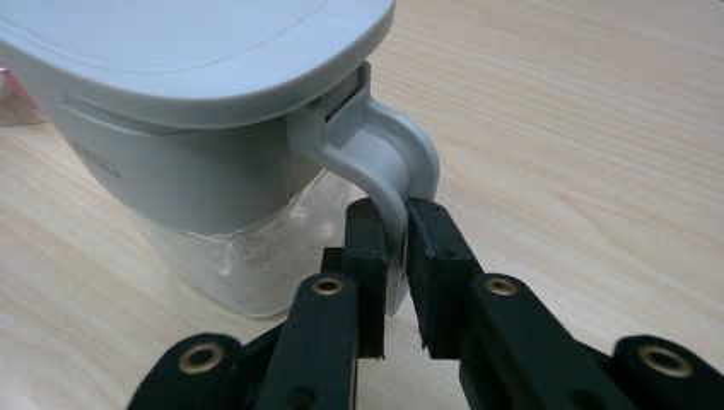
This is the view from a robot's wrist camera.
Q1. Looking at this photo, what's the depth of the spot at pixel column 630, row 204 in centimetres?
A1. 20.3cm

Q2. In this picture, how far from the camera is the spot at pixel column 381, row 240 in centimetres?
A2. 8.6cm

Q3. Which of the spot at pixel column 622, row 87 and the spot at pixel column 453, row 392 is the camera farther from?
A3. the spot at pixel column 622, row 87

Q4. distance camera the spot at pixel column 419, row 122
(in centimetres)
A4. 23.3cm

Q5. Please report the distance between the lens and the spot at pixel column 456, row 168. (in centimetres)
A5. 21.2cm

